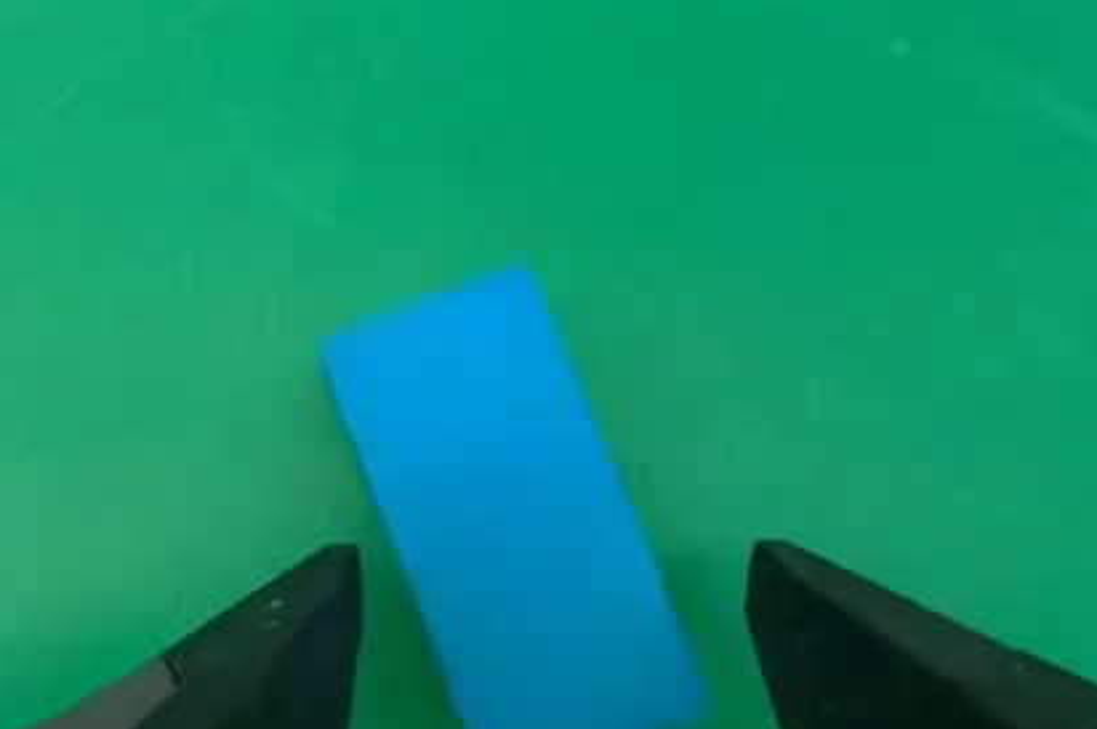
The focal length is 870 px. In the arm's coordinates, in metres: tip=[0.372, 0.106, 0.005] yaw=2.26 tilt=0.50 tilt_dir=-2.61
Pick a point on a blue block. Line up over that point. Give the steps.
Blue block: at (515, 522)
Spot straight below the gripper: (549, 589)
Gap right in the picture ≈ -0.005 m
Gap up in the picture ≈ 0.008 m
Picture right, in the arm's axes = (cos(yaw), sin(yaw)) = (cos(2.26), sin(2.26)) = (-0.636, 0.772)
Picture up, in the arm's axes = (-sin(yaw), cos(yaw)) = (-0.772, -0.636)
Move = gap right × picture right + gap up × picture up = -0.005 × (-0.636, 0.772) + 0.008 × (-0.772, -0.636) = (-0.003, -0.009) m
New position = tip + move = (0.372, 0.106) + (-0.003, -0.009) = (0.369, 0.097) m
Length of the move = √((-0.003)² + (-0.009)²) = 0.009 m
Already lined up (within 0.02 m)? 0.009 < 0.02, so yes
